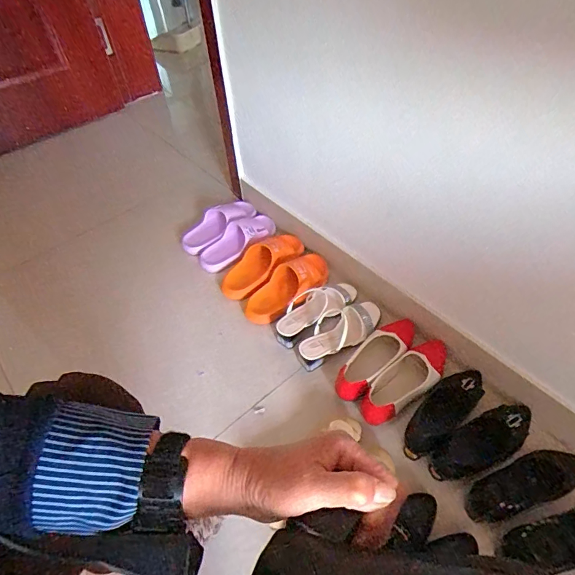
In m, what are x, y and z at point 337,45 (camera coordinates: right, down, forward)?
(0.103, -0.496, 0.867)

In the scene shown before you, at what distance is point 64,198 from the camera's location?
1294 millimetres

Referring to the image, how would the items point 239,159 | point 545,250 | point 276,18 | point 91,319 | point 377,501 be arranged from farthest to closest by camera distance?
point 91,319 > point 239,159 > point 545,250 > point 276,18 > point 377,501

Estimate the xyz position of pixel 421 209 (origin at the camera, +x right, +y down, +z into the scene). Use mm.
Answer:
(326, -189, 1030)

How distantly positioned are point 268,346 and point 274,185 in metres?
0.492

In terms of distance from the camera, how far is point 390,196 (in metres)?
1.050

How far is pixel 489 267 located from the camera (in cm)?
101.6

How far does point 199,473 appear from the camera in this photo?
0.307 metres

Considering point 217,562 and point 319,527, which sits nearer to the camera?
point 319,527

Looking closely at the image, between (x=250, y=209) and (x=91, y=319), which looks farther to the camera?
(x=91, y=319)

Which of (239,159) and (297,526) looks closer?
(297,526)

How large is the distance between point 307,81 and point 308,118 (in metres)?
0.089

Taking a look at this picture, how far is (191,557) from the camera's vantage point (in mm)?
296

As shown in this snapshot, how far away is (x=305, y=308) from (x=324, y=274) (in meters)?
0.110

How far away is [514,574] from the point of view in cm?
23.3

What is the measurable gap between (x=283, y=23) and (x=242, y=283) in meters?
0.579

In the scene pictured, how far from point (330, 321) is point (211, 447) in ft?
2.259

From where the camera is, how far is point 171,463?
12.24 inches

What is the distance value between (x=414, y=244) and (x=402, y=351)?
0.306 m

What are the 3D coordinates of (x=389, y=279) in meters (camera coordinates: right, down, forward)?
(0.270, -0.020, 1.114)

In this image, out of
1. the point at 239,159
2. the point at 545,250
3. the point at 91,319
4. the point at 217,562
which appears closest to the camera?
the point at 217,562

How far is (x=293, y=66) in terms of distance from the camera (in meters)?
0.939

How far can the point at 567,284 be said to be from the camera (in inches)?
37.02
